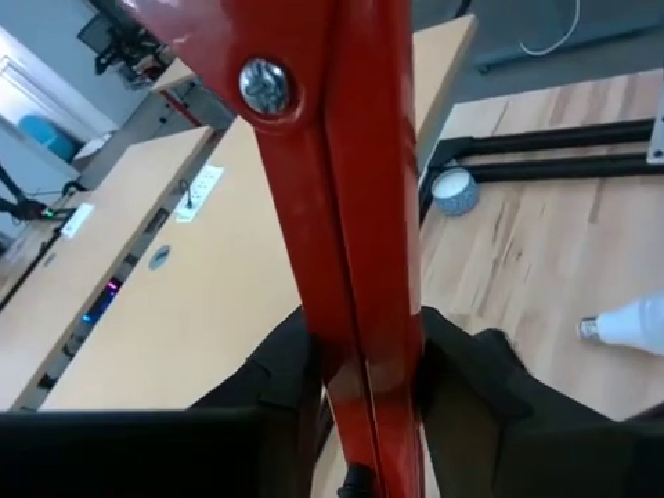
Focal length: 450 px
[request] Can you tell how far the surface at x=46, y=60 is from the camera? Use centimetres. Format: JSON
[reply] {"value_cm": 413.5}
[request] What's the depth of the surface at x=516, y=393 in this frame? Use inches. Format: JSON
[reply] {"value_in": 2.6}
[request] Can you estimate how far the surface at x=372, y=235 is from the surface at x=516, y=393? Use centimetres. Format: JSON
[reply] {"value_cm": 3.2}
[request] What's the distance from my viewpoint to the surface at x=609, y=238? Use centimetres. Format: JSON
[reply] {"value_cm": 52.3}
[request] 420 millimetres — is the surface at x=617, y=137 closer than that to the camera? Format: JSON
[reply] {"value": false}
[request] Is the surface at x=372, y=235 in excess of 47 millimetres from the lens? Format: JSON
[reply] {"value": true}
